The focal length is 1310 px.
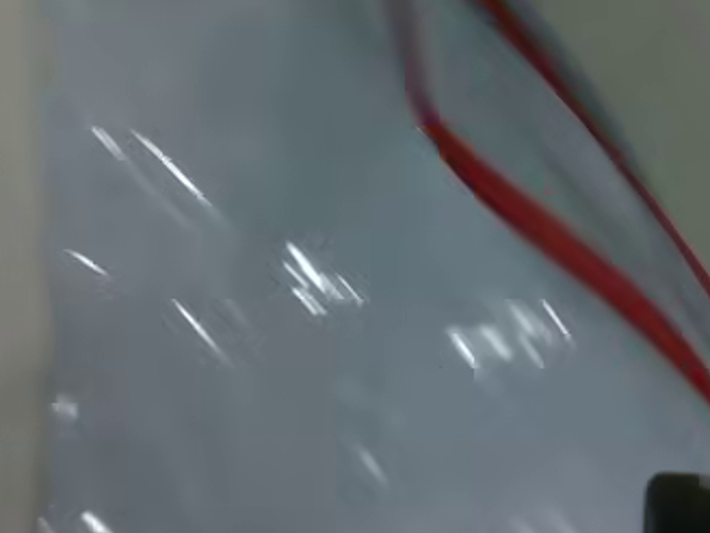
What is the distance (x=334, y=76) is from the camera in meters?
0.409

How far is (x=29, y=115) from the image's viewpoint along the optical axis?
438 millimetres

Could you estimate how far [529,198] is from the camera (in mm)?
379

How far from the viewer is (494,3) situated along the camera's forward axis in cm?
40.0

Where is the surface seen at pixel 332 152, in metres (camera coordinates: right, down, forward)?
(-0.007, -0.035, 0.402)

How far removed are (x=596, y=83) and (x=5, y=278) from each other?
193 mm

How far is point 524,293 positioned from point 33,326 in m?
0.153

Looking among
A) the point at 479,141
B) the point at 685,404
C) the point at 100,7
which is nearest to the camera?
the point at 685,404

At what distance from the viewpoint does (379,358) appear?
0.379 metres

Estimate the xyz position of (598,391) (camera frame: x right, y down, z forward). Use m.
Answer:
(0.066, 0.034, 0.357)

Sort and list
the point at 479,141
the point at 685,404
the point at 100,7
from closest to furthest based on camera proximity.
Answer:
the point at 685,404 < the point at 479,141 < the point at 100,7

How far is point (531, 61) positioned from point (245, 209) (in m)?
0.098

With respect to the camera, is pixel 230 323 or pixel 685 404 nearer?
pixel 685 404

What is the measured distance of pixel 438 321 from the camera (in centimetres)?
37.7

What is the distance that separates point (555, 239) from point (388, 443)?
7.4 centimetres

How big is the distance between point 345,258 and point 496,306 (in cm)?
4.9

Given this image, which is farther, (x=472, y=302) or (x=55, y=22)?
(x=55, y=22)

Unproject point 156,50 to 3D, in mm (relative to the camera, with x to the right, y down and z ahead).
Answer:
(-64, -70, 431)

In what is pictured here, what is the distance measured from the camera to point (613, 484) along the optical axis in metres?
0.349

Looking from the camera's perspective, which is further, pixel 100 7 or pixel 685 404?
pixel 100 7

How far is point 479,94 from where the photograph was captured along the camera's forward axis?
393mm

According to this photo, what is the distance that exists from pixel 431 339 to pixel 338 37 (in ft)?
0.339

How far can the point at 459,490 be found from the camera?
361mm
